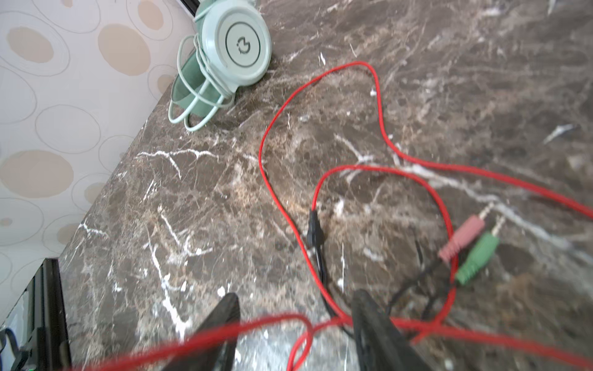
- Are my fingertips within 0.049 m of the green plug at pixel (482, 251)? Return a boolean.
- false
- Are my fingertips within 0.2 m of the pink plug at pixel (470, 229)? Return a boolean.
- true
